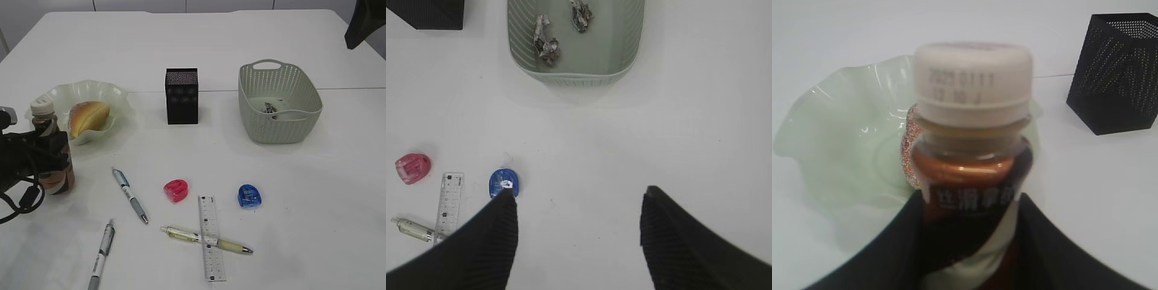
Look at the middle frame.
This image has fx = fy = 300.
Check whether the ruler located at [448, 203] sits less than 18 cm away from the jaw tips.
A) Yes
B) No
B)
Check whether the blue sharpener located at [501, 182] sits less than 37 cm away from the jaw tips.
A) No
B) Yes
B)
